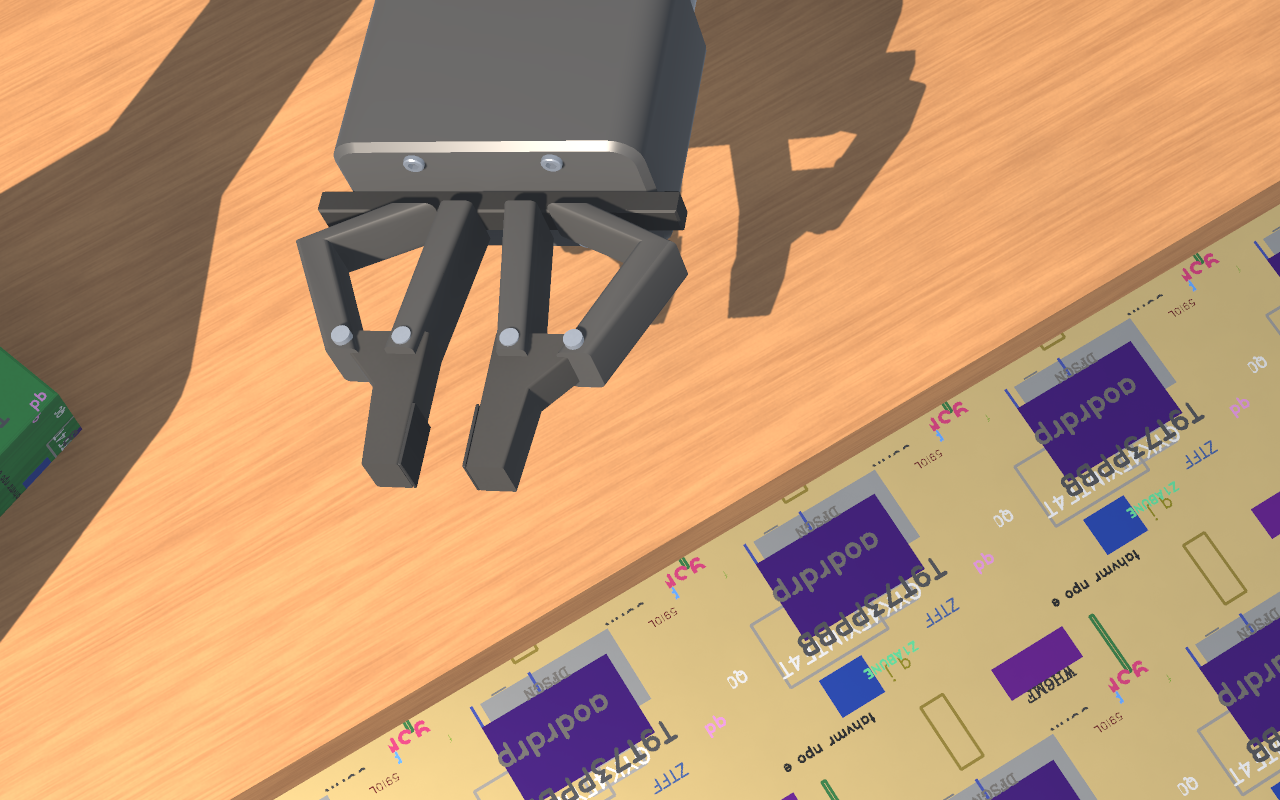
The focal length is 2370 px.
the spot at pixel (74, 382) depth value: 25.2 inches
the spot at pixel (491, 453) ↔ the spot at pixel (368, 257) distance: 2.9 inches
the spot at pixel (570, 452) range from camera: 25.0 inches
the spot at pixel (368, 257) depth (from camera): 22.4 inches
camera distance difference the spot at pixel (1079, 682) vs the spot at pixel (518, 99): 40.6 inches
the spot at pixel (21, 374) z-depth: 24.0 inches
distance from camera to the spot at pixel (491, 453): 20.5 inches
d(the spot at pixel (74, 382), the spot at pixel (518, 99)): 6.6 inches
